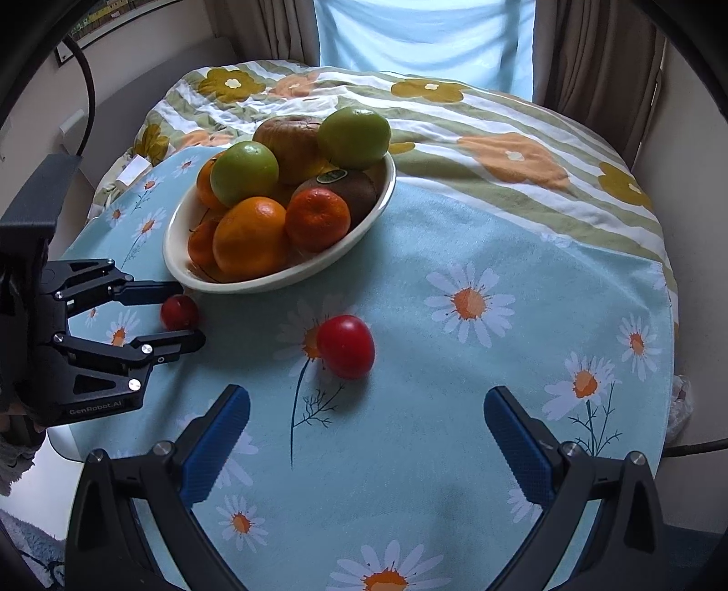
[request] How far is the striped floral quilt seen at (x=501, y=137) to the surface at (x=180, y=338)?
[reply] Approximately 79.8 centimetres.
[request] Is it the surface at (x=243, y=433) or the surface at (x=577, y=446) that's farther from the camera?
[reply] The surface at (x=243, y=433).
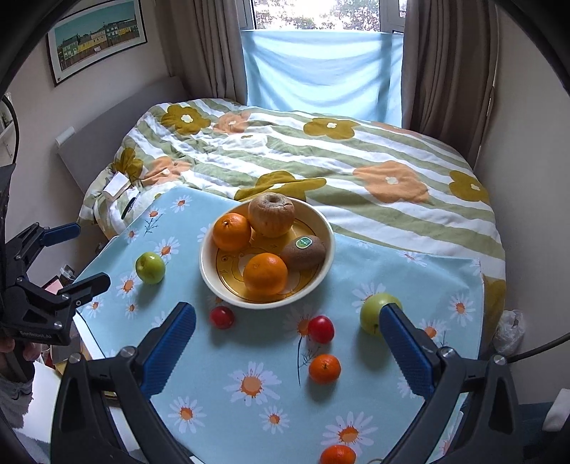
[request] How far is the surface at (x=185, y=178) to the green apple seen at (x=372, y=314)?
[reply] Approximately 90.6 centimetres.
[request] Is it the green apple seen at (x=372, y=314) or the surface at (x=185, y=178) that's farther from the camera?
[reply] The surface at (x=185, y=178).
